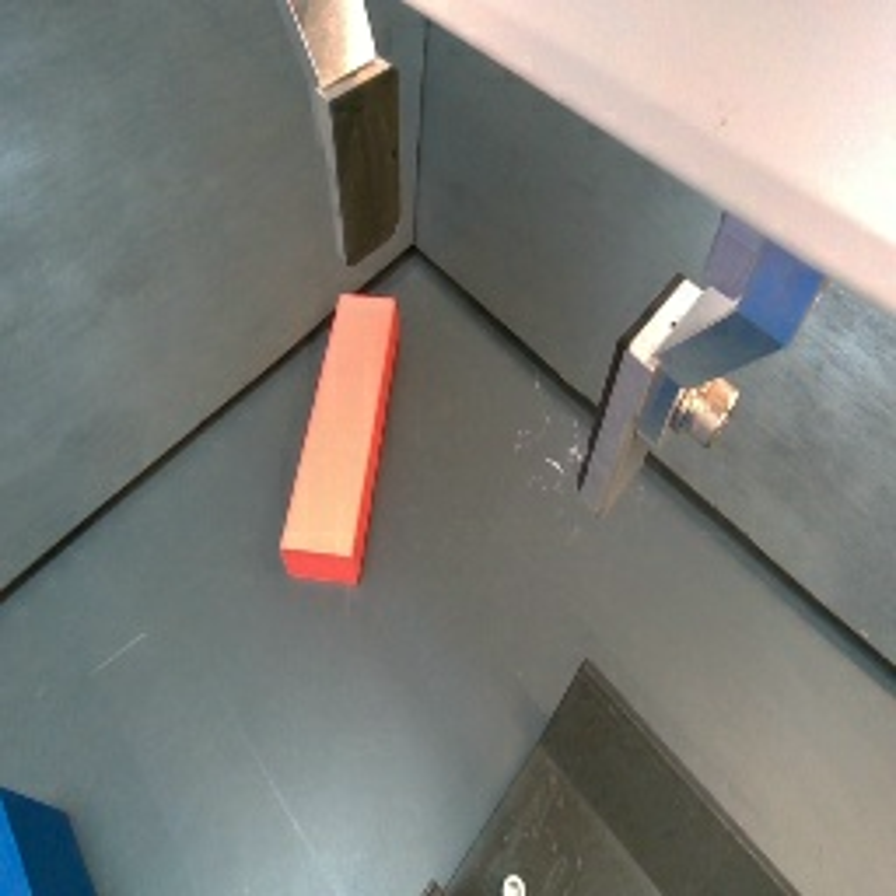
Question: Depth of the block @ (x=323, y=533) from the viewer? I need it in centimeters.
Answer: 29.5

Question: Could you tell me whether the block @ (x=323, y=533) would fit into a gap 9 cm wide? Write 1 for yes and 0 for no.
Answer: 1

